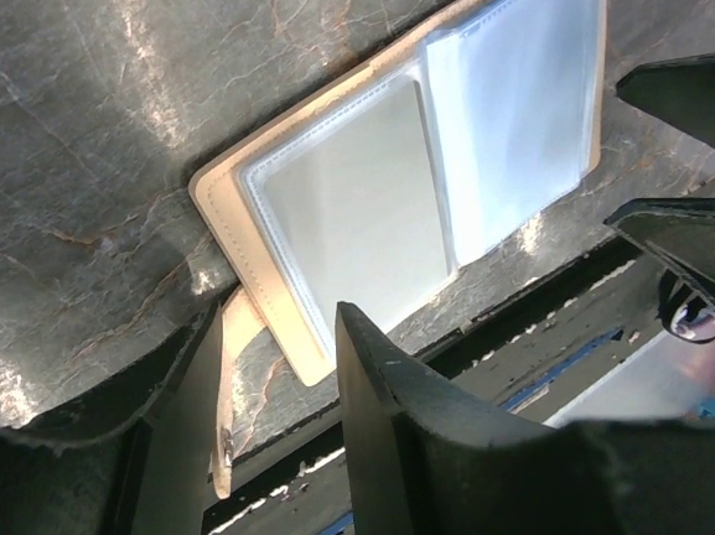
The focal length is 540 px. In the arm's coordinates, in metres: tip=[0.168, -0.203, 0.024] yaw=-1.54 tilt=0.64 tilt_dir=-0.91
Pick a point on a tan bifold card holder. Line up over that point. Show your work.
Tan bifold card holder: pixel (398, 172)
Where the gripper would land: (253, 290)
Gap right in the image ≈ 0.047 m
Gap up in the image ≈ 0.030 m
Image right, in the arm's axes = (cos(yaw), sin(yaw)) = (cos(-1.54), sin(-1.54)) = (0.031, -1.000)
Image up, in the arm's axes = (-sin(yaw), cos(yaw)) = (1.000, 0.031)
Move = gap right × image right + gap up × image up = 0.047 × (0.031, -1.000) + 0.030 × (1.000, 0.031) = (0.031, -0.046) m
Target = tip + move = (0.168, -0.203) + (0.031, -0.046) = (0.199, -0.249) m
Length of the move = √(0.031² + (-0.046)²) = 0.055 m
Lined up before the move (within 0.02 m)? 0.055 ≥ 0.02, so no
